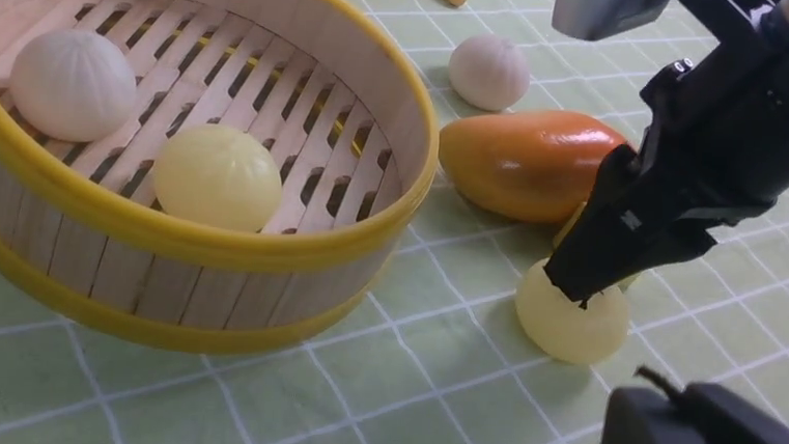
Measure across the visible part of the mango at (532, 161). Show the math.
Real size ~ 6.2 cm
Opposite edges: (532, 111), (532, 222)
Size in pixels = 222 - 111 = 111 px
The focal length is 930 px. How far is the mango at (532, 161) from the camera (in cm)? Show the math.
Distance = focal length * real size / size in pixels = 930 * 6.2 / 111 = 51.9 cm
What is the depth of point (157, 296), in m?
0.36
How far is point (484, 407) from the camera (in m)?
0.43
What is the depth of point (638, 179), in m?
0.40
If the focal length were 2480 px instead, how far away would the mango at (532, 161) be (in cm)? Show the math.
Distance = focal length * real size / size in pixels = 2480 * 6.2 / 111 = 138.5 cm
